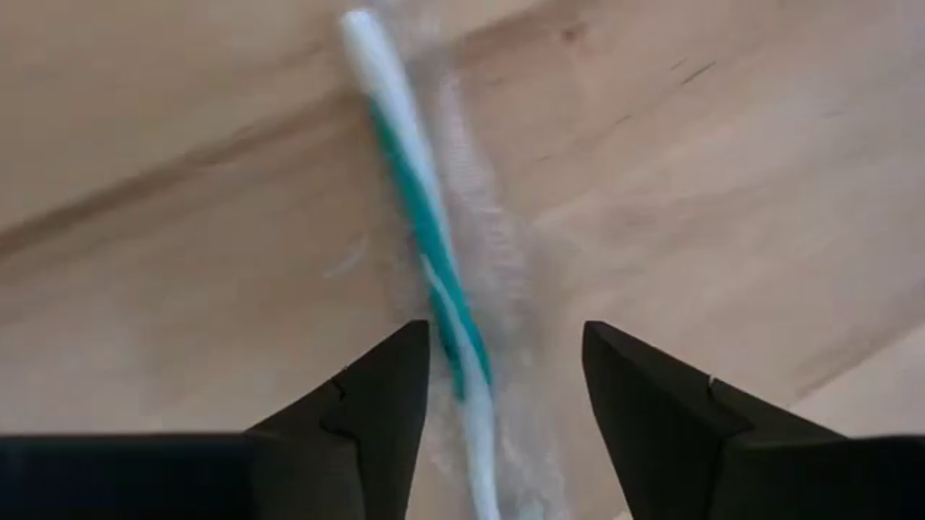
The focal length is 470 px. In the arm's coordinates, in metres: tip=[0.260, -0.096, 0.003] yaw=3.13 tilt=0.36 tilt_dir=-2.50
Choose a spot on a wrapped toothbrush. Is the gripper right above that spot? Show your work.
Wrapped toothbrush: pixel (428, 260)
Going straight down, the gripper lands at: (489, 330)
Offset right in the picture ≈ -0.017 m
Offset up in the picture ≈ 0.020 m
Picture right, in the arm's axes = (cos(yaw), sin(yaw)) = (cos(3.13), sin(3.13)) = (-1.000, 0.012)
Picture up, in the arm's axes = (-sin(yaw), cos(yaw)) = (-0.012, -1.000)
Move = offset right * picture right + offset up * picture up = -0.017 * (-1.000, 0.012) + 0.020 * (-0.012, -1.000) = (0.017, -0.020) m
Target = tip + move = (0.260, -0.096) + (0.017, -0.020) = (0.277, -0.116) m
Length of the move = sqrt(0.017^2 + (-0.020)^2) = 0.026 m
Lined up (within 0.02 m)? 0.026 >= 0.02, so no
